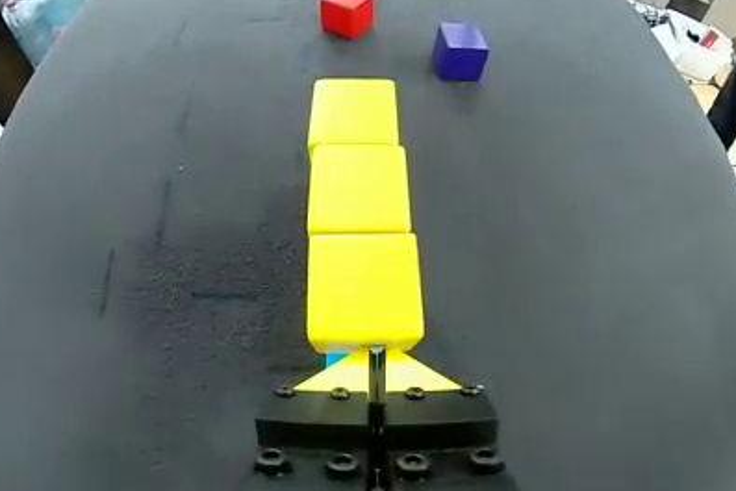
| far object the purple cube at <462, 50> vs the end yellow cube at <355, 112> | purple cube |
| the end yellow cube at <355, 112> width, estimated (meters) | 0.030 |
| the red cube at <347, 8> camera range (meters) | 0.264 |
